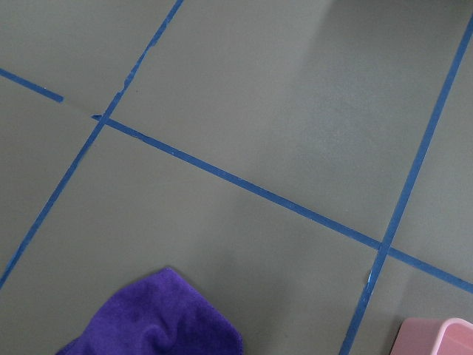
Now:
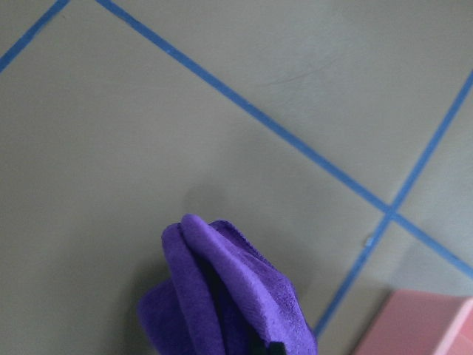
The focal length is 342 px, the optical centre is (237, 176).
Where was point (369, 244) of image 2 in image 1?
[370, 280]
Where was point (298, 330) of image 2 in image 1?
out of view
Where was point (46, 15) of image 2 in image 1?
[84, 148]
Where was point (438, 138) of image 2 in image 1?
[416, 172]
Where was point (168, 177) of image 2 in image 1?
[187, 252]
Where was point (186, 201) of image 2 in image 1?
[204, 269]
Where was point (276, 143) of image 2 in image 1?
[269, 207]
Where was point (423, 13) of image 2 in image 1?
[378, 69]
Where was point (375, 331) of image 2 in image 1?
out of view
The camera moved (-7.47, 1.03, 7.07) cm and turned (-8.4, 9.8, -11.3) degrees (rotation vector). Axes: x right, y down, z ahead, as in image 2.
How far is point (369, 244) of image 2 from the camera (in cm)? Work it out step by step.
Match in image 1: (370, 280)
Lens distortion: small
Corrected for the turn = (370, 280) rotated by (8.4, -9.8, 11.3) degrees = (287, 240)
Parallax in x = 287 − 369 = -82 px
Pixels from centre = 287 − 237 = 50 px
Depth = (focal length × move right − pixels from centre × move ahead) / parallax = (342 × (-7.47) − 50 × 7.07) / (-82) = (-2554.74 − 353.5) / (-82) = -2908.24 / (-82) = 35.5 cm
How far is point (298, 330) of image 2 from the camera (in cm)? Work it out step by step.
Match in image 1: out of view, so can't triangulate
Estimated depth ≈ 19.6 cm
